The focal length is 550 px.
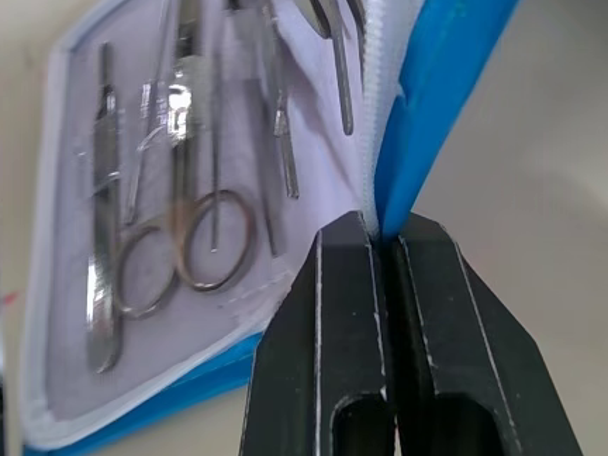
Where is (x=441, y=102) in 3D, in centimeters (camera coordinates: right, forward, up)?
(1.8, 7.0, 1.6)

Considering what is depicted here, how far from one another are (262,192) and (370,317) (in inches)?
3.39

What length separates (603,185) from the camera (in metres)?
0.109

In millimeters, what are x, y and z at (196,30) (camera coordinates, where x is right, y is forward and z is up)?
(-37, 189, 68)

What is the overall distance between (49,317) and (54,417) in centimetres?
3.3

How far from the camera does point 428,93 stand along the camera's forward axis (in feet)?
0.227

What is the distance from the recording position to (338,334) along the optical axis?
6.3cm

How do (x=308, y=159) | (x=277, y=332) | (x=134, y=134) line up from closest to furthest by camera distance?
1. (x=277, y=332)
2. (x=308, y=159)
3. (x=134, y=134)

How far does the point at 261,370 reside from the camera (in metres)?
0.062

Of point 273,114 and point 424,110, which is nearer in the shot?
point 424,110

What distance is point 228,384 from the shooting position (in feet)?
0.433

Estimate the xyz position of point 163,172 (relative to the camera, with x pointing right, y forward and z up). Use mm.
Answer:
(-43, 170, 17)

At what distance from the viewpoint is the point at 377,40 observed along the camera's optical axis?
0.072 m

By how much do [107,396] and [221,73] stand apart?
0.325ft

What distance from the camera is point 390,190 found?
0.248 feet

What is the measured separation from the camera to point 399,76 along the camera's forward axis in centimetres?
7.2

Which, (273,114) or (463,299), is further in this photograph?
(273,114)

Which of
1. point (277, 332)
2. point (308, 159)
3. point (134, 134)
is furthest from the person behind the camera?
point (134, 134)

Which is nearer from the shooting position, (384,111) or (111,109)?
(384,111)

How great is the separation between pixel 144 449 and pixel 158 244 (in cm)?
5.4

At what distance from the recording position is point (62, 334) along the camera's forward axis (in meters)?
0.172

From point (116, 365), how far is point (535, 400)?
0.408 feet

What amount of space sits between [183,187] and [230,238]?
2.7cm
